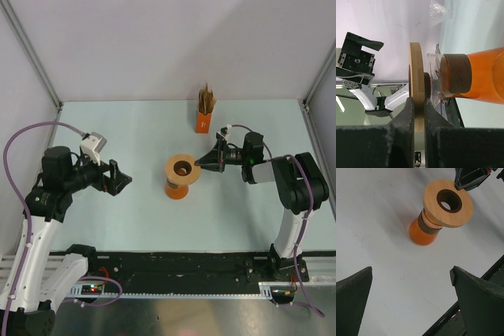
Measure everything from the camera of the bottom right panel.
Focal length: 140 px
[request] How far forward along the gripper's axis does the flat round wooden disc at column 435, row 194 sit relative to the gripper's fingertips?
[reply] 207 millimeters
[request] Could you tell me how far to the left or right the flat round wooden disc at column 435, row 194 is from the fingers?
[reply] 50 millimeters right
